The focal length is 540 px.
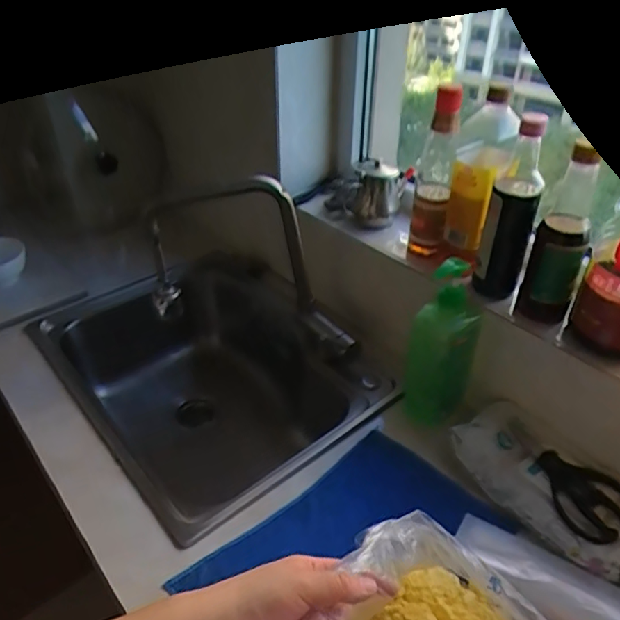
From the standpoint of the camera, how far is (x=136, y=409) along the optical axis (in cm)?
112.0

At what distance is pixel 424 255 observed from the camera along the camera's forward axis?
0.90 m

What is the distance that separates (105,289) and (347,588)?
0.89 m

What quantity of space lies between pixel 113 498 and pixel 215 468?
25.9 cm

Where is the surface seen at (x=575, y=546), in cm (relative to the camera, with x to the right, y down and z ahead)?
(31.5, 28.1, 63.8)

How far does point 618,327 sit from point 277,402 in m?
0.65

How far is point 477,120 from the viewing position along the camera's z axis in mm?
742

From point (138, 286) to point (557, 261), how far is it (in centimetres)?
83.1

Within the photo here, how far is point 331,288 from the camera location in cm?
106.0

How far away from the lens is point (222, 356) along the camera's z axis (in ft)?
3.90

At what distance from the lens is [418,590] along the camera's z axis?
517 mm

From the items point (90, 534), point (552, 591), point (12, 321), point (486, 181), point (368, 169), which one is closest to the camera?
point (552, 591)

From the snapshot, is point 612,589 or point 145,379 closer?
point 612,589

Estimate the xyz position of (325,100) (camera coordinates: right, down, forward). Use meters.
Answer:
(0.030, -0.408, 1.049)

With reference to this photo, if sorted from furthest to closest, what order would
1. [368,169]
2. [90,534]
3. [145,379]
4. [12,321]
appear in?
[145,379]
[12,321]
[368,169]
[90,534]

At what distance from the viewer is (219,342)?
1.22 metres

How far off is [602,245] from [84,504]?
73.5 centimetres

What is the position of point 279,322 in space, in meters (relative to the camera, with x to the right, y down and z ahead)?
(-0.065, 0.028, 1.152)

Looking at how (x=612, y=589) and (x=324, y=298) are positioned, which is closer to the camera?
(x=612, y=589)

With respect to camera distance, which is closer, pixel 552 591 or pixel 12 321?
pixel 552 591

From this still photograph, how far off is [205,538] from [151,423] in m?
0.49

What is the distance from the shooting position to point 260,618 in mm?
367

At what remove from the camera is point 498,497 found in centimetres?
70.4
